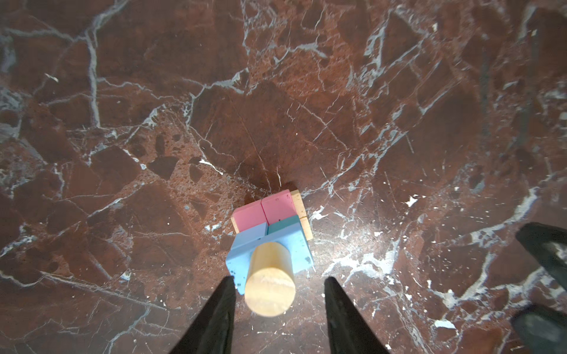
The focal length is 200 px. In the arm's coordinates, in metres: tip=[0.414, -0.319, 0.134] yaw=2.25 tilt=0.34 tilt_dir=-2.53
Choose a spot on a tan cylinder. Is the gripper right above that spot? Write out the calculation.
Tan cylinder: at (270, 284)
Where the gripper would land: (279, 261)
Error right in the picture ~ -0.005 m
Error up in the picture ~ -0.009 m
Picture right, in the arm's axes = (cos(yaw), sin(yaw)) = (cos(2.25), sin(2.25)) = (-0.628, 0.778)
Picture up, in the arm's axes = (-sin(yaw), cos(yaw)) = (-0.778, -0.628)
Move = error right * picture right + error up * picture up = -0.005 * (-0.628, 0.778) + (-0.009) * (-0.778, -0.628) = (0.010, 0.002) m
Goal = tip + move = (0.414, -0.319) + (0.010, 0.002) = (0.424, -0.317) m
Length of the move = sqrt(0.010**2 + 0.002**2) = 0.010 m
Lined up (within 0.02 m)? 0.010 < 0.02, so yes
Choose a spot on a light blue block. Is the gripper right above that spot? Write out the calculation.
Light blue block: at (288, 235)
Where the gripper would land: (279, 261)
Error right in the picture ~ 0.007 m
Error up in the picture ~ 0.005 m
Picture right, in the arm's axes = (cos(yaw), sin(yaw)) = (cos(2.25), sin(2.25)) = (-0.628, 0.778)
Picture up, in the arm's axes = (-sin(yaw), cos(yaw)) = (-0.778, -0.628)
Move = error right * picture right + error up * picture up = 0.007 * (-0.628, 0.778) + 0.005 * (-0.778, -0.628) = (-0.008, 0.002) m
Goal = tip + move = (0.414, -0.319) + (-0.008, 0.002) = (0.406, -0.317) m
Length of the move = sqrt((-0.008)**2 + 0.002**2) = 0.008 m
Lined up (within 0.02 m)? 0.008 < 0.02, so yes
